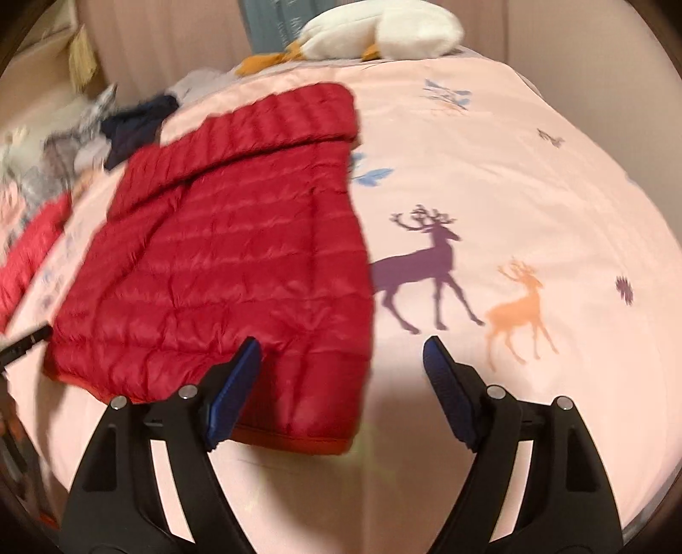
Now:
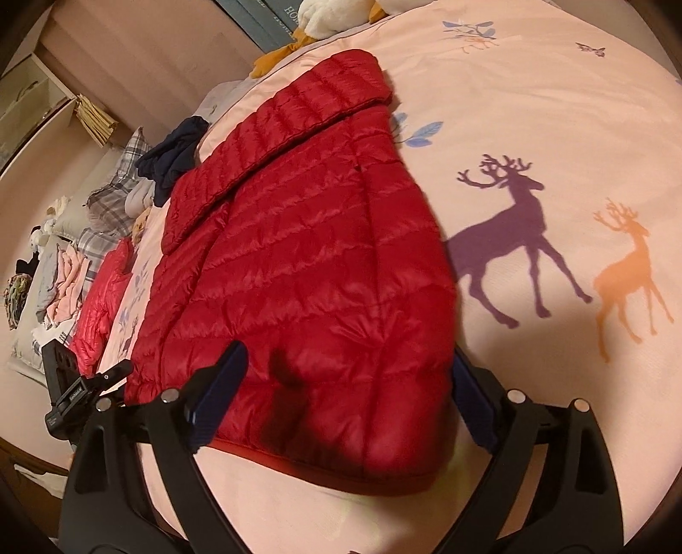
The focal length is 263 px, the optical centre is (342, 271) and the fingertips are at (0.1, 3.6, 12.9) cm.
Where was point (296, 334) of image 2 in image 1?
[237, 312]
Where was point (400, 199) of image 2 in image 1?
[341, 224]
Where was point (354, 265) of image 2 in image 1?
[296, 266]
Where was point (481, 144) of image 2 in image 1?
[420, 195]
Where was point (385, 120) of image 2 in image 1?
[345, 156]
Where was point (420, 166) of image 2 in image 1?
[363, 202]
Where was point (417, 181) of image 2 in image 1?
[358, 213]
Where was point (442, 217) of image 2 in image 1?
[372, 245]
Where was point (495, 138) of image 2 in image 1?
[433, 193]
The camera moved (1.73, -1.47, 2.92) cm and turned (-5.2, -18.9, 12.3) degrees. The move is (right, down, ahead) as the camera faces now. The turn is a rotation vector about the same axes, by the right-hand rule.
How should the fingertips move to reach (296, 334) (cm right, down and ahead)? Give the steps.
Same point in image 1: (237, 312)
Lens distortion: too large to triangulate
Estimated depth: about 13.0 cm
Right of the camera = (x - centre x) * depth / focal length = (296 - 342) * 13.0 / 263 = -2.3 cm
Down from the camera = (y - centre y) * depth / focal length = (334 - 271) * 13.0 / 263 = 3.1 cm
Offset = (right, down, depth) - fingertips = (-2.3, 3.1, 13.0) - (0.1, 3.6, 12.9) = (-2.4, -0.5, 0.1) cm
Is that point where the fingertips would close? maybe
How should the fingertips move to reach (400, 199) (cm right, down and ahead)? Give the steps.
Same point in image 1: (341, 224)
Lens distortion: too large to triangulate
Estimated depth: about 15.1 cm
Right of the camera: about 3.5 cm
Down from the camera: about -4.3 cm
Offset = (right, down, depth) - fingertips = (3.5, -4.3, 15.1) - (0.1, 3.6, 12.9) = (3.4, -7.9, 2.2) cm
Is that point where the fingertips would close? no
